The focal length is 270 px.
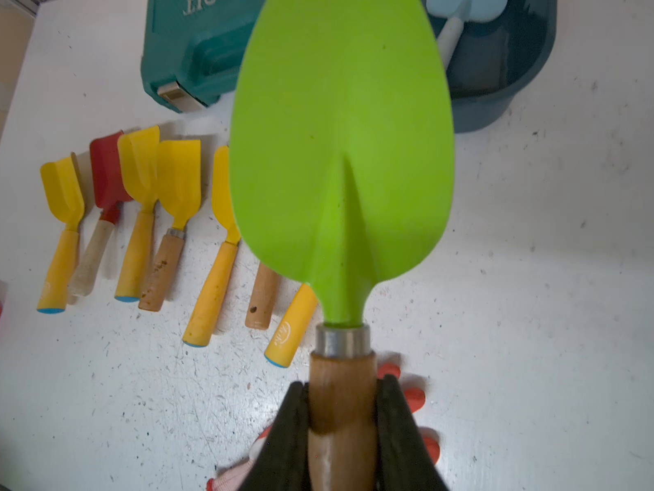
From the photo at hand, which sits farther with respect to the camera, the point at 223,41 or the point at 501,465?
the point at 223,41

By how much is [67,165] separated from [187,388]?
34.1 centimetres

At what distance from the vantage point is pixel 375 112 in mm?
87

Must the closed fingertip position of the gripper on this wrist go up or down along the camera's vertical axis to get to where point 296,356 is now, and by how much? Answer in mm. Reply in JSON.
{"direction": "down", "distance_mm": 55}

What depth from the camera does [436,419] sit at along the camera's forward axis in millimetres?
232

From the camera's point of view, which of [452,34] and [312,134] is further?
[452,34]

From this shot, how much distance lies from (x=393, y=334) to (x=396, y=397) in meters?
0.180

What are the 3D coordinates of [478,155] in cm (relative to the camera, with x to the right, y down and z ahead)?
(14.1, -7.8, 25.0)

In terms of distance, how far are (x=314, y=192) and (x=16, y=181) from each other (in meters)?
0.645

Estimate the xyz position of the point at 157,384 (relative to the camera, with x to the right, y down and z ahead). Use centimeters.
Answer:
(-19.5, 14.9, 32.8)

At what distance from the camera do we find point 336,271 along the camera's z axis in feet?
0.280

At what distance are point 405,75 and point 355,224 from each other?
0.154 feet

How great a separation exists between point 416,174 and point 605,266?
22.7cm

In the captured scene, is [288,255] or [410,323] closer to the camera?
[288,255]

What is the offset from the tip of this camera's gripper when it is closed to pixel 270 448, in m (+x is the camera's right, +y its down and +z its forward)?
(-0.018, -0.001, -0.026)

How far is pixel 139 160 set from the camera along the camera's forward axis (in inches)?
14.36

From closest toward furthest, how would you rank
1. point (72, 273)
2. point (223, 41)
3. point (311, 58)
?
1. point (311, 58)
2. point (223, 41)
3. point (72, 273)

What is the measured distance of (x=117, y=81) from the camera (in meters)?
0.431

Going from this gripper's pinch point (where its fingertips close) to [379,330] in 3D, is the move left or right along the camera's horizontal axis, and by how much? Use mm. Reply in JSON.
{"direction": "right", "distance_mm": 45}

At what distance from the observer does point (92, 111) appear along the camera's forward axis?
43.9 cm

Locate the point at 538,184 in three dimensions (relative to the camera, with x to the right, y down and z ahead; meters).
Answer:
(0.184, -0.049, 0.232)

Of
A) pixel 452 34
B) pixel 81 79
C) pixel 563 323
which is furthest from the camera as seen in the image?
pixel 81 79

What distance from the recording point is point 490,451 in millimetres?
217

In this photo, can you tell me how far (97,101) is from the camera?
439 mm

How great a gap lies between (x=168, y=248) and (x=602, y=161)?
433 mm

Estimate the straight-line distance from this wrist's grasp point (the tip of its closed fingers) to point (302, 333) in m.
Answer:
0.166

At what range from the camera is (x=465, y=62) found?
0.263 metres
